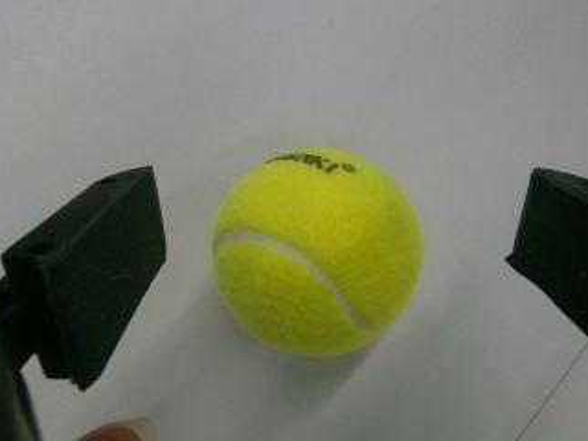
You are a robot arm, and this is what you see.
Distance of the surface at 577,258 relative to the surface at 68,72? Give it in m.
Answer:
0.199 m
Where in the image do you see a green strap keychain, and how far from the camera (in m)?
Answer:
Not found
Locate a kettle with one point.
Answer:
Kettle not found
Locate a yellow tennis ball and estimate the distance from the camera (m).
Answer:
320,250, 0.099 m
